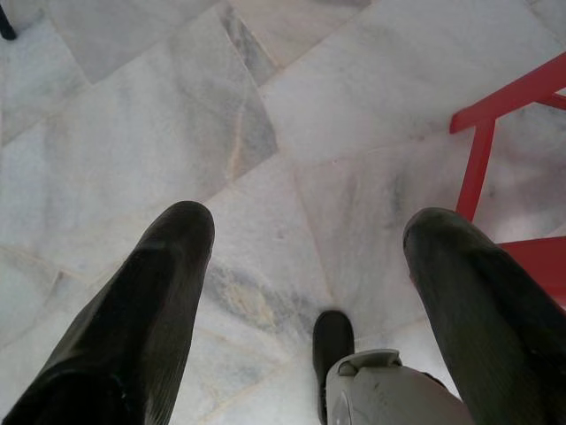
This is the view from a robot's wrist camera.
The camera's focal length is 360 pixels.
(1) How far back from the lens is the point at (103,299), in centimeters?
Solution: around 6.2 centimeters
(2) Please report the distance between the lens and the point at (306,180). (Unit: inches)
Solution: around 26.3 inches
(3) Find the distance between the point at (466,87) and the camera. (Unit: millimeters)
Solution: around 671 millimeters
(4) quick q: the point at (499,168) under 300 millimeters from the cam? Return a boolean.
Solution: false
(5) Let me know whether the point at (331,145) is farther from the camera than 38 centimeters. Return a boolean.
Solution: true
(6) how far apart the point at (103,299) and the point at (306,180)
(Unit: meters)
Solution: around 0.614 meters
